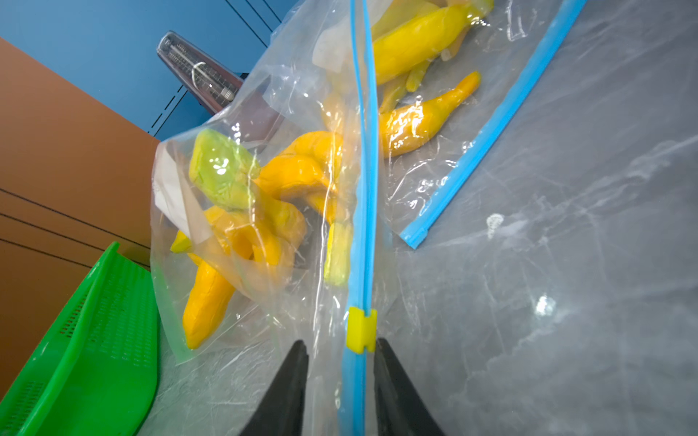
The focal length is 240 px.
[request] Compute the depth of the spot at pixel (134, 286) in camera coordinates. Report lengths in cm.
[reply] 39.4 cm
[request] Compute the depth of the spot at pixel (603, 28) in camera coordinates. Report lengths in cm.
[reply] 14.4 cm
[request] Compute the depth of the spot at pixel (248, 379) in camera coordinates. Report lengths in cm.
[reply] 19.9 cm
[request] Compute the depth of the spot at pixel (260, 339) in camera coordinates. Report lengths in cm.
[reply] 21.2 cm
